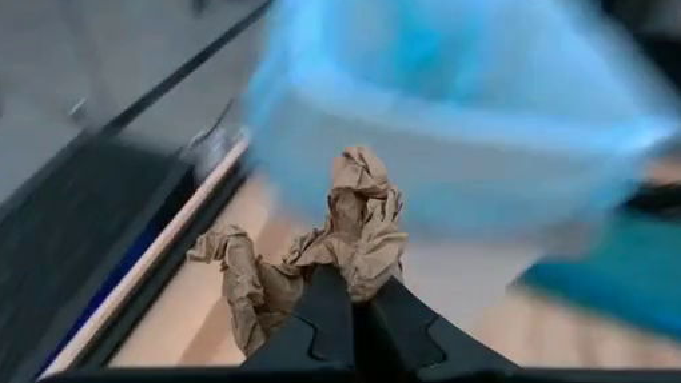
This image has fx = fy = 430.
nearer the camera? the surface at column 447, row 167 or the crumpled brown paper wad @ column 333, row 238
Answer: crumpled brown paper wad @ column 333, row 238
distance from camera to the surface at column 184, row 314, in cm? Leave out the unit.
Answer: 40.3
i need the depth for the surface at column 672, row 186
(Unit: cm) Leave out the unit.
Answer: 58.6
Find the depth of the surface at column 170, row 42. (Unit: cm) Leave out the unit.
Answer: 229.3
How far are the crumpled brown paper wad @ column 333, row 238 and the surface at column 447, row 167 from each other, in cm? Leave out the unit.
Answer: 10.4
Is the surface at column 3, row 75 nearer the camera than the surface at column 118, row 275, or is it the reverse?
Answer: surface at column 118, row 275
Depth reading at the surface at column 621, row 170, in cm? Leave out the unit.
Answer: 20.3
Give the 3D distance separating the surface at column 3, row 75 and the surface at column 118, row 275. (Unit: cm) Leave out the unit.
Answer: 178.0
